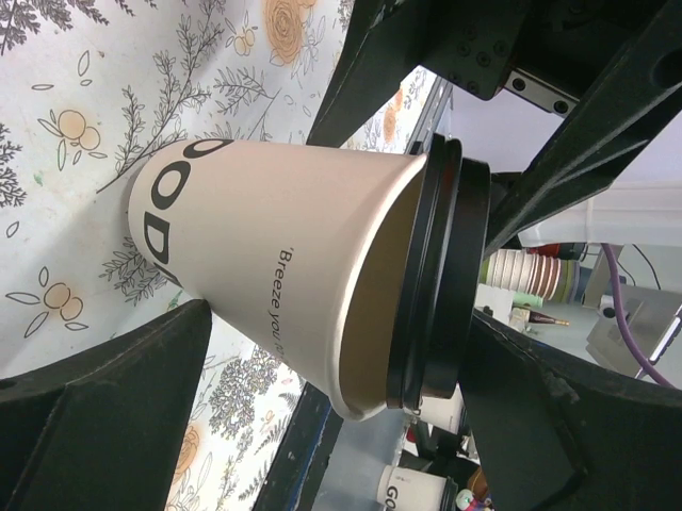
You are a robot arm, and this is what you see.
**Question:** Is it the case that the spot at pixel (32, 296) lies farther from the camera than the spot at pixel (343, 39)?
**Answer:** No

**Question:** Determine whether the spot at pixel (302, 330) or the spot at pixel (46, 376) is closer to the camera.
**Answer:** spot at pixel (46, 376)

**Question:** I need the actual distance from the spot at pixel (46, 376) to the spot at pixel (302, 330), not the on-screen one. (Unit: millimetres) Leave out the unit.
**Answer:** 55

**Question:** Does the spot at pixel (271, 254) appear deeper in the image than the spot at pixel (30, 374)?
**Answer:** Yes

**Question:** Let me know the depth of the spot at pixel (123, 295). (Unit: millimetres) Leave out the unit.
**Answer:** 175

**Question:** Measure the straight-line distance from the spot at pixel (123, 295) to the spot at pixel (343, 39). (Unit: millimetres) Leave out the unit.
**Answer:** 255

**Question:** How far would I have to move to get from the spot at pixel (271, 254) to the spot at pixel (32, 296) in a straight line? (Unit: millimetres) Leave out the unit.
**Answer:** 92

